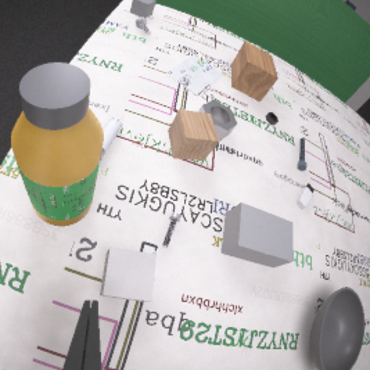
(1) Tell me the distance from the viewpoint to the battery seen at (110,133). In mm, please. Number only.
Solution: 208
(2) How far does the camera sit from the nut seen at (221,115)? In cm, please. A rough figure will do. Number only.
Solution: 28
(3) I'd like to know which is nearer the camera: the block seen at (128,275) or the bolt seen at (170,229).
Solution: block
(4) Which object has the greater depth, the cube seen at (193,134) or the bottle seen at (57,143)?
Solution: cube
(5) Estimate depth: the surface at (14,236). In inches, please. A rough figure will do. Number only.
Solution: 6
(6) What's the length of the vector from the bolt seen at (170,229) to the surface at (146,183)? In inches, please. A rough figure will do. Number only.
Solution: 2
